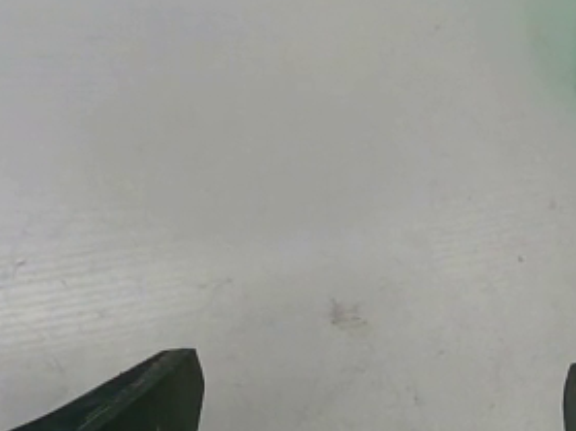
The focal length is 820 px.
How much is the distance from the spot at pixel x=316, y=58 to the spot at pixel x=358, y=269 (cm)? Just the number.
11
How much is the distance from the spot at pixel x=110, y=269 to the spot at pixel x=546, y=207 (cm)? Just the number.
23
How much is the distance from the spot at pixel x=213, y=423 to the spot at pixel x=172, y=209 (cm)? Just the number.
10
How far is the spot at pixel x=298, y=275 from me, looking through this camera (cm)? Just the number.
39
